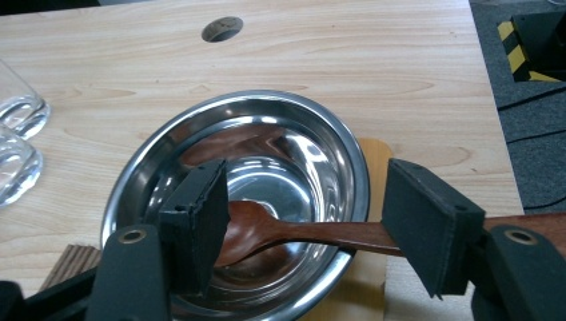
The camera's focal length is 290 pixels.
depth reading for the shiny round steel bowl at pixel column 202, row 134 = 18.7 cm.
nearer item, the desk at pixel column 334, row 60 vs the spot at column 302, row 130 = The spot at column 302, row 130.
closer one (the dark brown wooden spoon at pixel column 280, row 232, the spot at column 502, row 149) = The dark brown wooden spoon at pixel column 280, row 232.
farther from camera (the light wooden coaster at pixel column 370, row 268 vs the spot at column 293, row 30) = The spot at column 293, row 30.
